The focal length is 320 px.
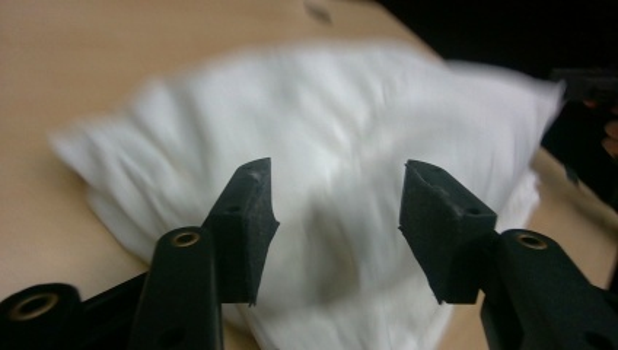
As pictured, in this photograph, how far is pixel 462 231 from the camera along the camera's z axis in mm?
72

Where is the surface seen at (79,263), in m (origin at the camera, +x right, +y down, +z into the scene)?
(-0.113, 0.043, 0.154)

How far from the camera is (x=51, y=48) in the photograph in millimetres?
237

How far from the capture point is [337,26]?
0.510 meters

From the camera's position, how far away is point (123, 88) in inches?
9.42

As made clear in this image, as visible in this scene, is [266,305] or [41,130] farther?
[41,130]

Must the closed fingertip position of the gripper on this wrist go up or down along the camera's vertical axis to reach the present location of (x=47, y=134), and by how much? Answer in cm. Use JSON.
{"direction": "up", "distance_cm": 3.2}

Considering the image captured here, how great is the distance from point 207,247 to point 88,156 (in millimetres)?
161

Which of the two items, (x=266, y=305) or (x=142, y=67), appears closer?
(x=266, y=305)

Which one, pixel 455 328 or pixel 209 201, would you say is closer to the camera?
pixel 209 201

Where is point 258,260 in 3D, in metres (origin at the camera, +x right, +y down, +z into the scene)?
(-0.014, 0.023, 0.085)

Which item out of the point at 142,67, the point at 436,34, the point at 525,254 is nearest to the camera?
the point at 525,254

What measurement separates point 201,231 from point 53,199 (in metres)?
0.149

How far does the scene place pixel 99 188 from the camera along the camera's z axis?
179 millimetres

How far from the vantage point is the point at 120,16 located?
297 mm

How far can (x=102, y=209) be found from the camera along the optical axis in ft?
0.573

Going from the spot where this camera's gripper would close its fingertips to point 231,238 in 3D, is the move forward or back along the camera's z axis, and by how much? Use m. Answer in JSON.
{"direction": "back", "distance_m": 0.040}

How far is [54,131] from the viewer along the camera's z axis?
193 millimetres

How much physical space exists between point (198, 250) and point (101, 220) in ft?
0.459

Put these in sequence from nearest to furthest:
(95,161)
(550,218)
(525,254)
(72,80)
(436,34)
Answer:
(525,254) → (95,161) → (72,80) → (550,218) → (436,34)

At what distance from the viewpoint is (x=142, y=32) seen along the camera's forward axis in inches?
11.56

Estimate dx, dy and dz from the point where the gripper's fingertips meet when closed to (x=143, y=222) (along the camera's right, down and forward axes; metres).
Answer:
(-0.102, 0.019, 0.062)

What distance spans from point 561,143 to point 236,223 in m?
0.601

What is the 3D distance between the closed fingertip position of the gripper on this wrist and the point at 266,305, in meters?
0.084

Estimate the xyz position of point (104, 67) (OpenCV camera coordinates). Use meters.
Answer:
(-0.160, -0.084, 0.245)

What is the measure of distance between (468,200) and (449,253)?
0.014 m

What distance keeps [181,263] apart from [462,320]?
0.221 meters
